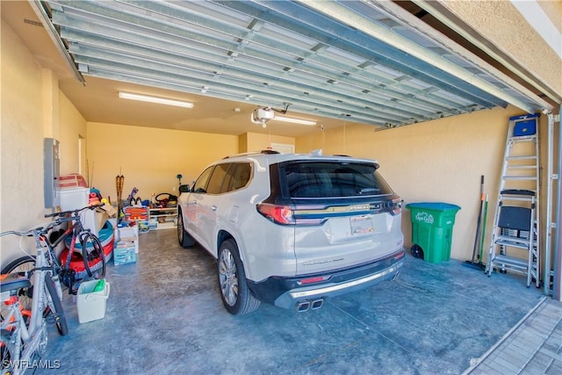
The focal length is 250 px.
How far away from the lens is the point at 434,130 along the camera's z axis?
15.5ft

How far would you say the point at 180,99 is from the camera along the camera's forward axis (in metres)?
4.57

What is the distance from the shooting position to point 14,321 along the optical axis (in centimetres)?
162

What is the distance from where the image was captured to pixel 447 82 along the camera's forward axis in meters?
2.83

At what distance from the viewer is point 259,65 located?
2.62m

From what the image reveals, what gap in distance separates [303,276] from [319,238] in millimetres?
306

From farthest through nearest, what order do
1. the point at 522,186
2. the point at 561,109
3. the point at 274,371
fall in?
the point at 522,186 → the point at 561,109 → the point at 274,371

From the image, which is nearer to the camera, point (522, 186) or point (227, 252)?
point (227, 252)

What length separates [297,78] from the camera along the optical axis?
2.96 meters

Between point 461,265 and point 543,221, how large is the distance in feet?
4.05

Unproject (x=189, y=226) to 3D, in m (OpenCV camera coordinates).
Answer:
(-1.58, 0.67, 4.29)

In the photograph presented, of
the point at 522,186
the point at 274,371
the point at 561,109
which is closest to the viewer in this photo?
the point at 274,371

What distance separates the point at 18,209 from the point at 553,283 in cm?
608

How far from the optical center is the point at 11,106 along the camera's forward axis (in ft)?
7.89

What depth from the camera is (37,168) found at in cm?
296

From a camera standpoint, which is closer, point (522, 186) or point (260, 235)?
point (260, 235)

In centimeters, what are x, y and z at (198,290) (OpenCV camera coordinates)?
(-102, 127, 308)

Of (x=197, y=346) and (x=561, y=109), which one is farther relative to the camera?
(x=561, y=109)

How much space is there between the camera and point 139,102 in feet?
16.0

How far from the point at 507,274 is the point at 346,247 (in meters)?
3.41

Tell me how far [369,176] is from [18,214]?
352 cm

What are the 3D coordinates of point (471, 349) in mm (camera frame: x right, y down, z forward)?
(1599, 1366, 2092)

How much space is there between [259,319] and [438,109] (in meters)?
4.22
